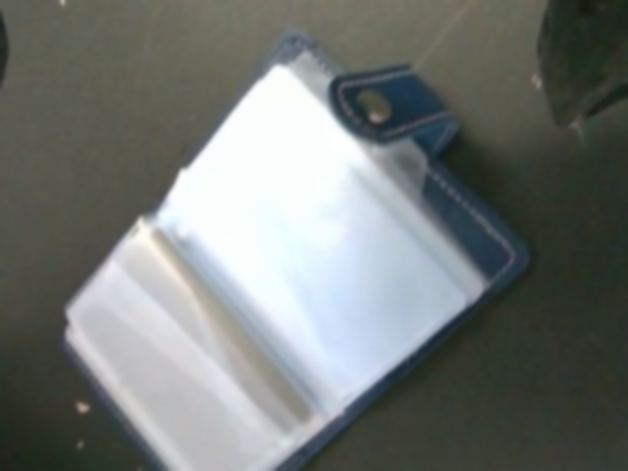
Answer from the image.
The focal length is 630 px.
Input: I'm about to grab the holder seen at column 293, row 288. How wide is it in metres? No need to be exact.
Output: 0.10 m
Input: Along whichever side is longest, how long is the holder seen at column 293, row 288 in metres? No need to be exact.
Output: 0.16 m
